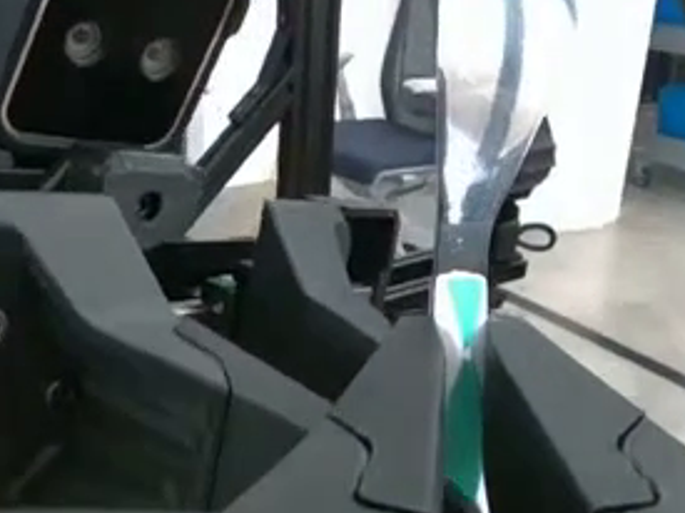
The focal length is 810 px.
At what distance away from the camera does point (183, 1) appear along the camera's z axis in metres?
0.16

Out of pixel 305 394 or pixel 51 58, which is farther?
pixel 51 58

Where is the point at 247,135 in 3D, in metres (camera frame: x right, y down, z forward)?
(-0.071, -0.090, 0.598)

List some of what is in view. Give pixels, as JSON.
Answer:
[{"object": "green handle", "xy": [462, 417]}]

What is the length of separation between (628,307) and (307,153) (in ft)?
7.52

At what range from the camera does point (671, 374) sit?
2317 millimetres

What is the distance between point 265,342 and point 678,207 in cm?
396.7

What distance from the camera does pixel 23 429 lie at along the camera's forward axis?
0.403 feet

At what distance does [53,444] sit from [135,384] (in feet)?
0.06

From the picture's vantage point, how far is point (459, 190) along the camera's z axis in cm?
10.3

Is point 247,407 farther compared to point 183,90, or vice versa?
point 183,90

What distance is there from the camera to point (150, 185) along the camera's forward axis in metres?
0.17

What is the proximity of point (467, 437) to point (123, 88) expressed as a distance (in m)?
0.11

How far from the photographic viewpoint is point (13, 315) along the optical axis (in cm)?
11.9

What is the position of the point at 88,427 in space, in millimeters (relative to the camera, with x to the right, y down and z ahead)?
(-39, 26, 124)

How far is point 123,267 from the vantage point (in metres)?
0.13

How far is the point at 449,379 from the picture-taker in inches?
3.64

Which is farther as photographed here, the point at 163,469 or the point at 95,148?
the point at 95,148
